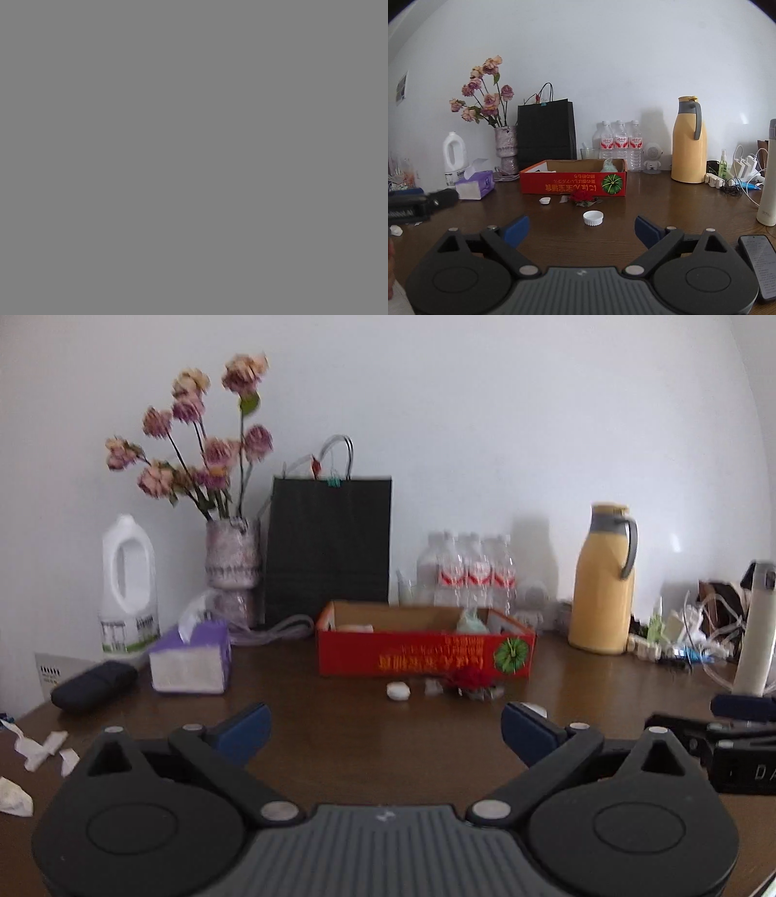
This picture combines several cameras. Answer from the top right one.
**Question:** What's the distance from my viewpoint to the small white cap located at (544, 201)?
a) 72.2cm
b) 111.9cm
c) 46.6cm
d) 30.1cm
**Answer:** c) 46.6cm

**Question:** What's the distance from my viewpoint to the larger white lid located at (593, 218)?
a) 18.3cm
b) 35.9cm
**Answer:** b) 35.9cm

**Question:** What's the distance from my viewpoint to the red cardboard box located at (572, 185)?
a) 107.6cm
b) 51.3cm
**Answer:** b) 51.3cm

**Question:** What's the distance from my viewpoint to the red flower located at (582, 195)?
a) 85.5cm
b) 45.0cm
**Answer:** b) 45.0cm

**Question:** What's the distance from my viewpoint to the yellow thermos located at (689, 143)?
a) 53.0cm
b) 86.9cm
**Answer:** a) 53.0cm

